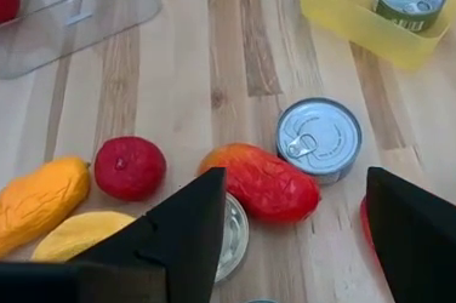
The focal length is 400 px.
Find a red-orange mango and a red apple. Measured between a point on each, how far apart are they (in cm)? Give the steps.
Red-orange mango: at (264, 184), depth ≈ 35.4 cm
Red apple: at (129, 165), depth ≈ 36.7 cm
Difference across the image ≈ 12.7 cm
Depth difference = 36.7 - 35.4 = 1.3 cm
Distance = √(difference across the image² + depth difference²) = √(12.7² + 1.3²) = 12.8 cm
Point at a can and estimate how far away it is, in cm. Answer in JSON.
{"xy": [319, 138], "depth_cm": 39.8}
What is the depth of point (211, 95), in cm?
46.5
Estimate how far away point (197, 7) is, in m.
0.538
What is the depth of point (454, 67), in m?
0.469
